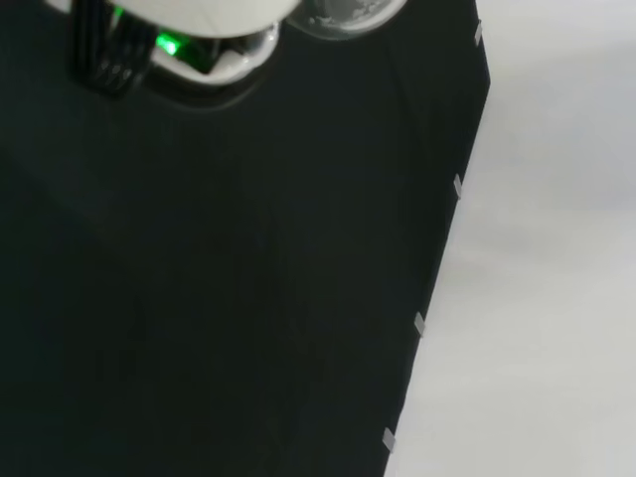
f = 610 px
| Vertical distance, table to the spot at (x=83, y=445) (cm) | 0.0 |
